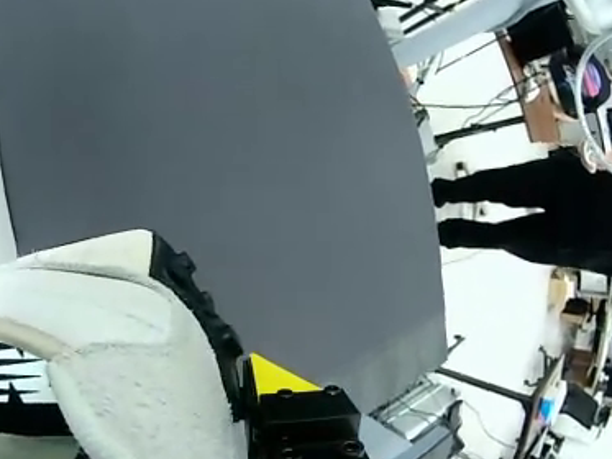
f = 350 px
For my depth test, please say which of the spot at <97, 184> and the spot at <471, 418> is the farther object.
=> The spot at <471, 418> lies farther out.
For my depth test, please say which of the spot at <378, 304> and the spot at <9, 307> is the farther object.
=> The spot at <378, 304> lies farther out.
For my depth test, please say which of the spot at <445, 269> and the spot at <396, 192> is the farther object.
=> The spot at <445, 269> lies farther out.
How far is the spot at <470, 336> from me, looking through this camera (inches)?
=> Somewhere near 79.7 inches.
How far apart are the spot at <9, 307> and the spot at <470, 336> in real space, point to point (inches)?
=> Roughly 93.9 inches.
Estimate how far the spot at <396, 192> lies from the spot at <445, 269> in the physical scene. In inches, please.
=> Roughly 56.3 inches.
